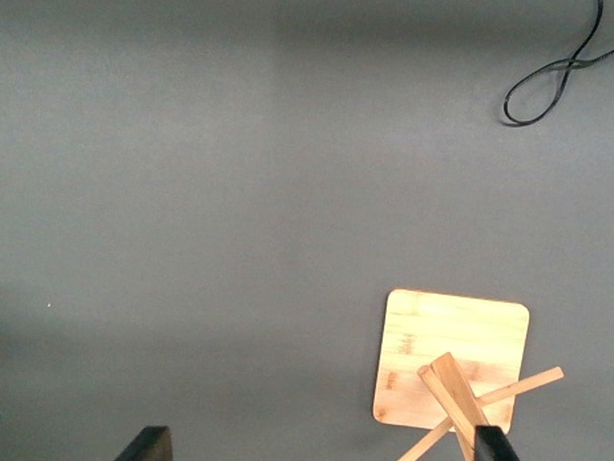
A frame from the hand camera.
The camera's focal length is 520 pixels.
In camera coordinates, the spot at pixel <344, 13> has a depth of 22.3 inches.
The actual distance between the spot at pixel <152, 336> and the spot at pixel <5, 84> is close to 13.0 inches.
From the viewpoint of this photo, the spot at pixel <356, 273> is 22.9 inches away.
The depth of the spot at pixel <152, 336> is 24.3 inches.
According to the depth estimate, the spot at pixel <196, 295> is 23.9 inches from the camera.
